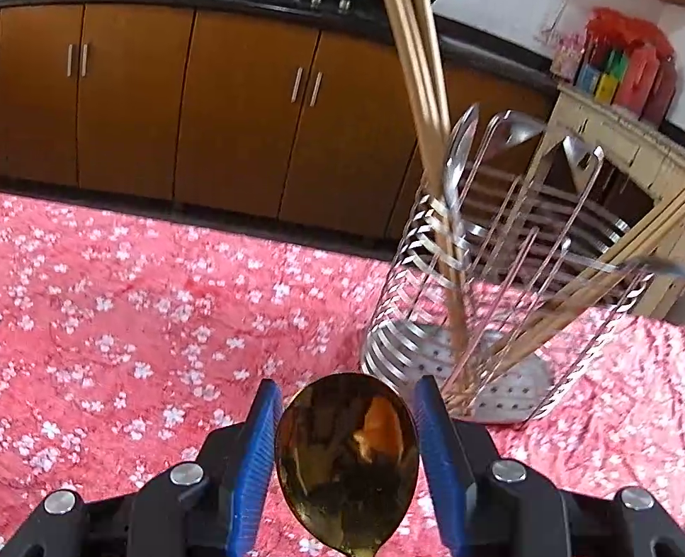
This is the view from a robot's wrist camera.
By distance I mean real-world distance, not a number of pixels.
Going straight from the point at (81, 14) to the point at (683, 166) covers 63.4 in.
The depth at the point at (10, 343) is 8.0 in.
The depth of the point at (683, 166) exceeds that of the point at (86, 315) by 16.5 in.
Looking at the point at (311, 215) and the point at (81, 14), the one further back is the point at (311, 215).
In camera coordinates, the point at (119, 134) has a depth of 48.6 in.
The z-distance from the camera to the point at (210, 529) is 2.5 in.
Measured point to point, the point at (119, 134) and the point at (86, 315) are 49.0 in apart.
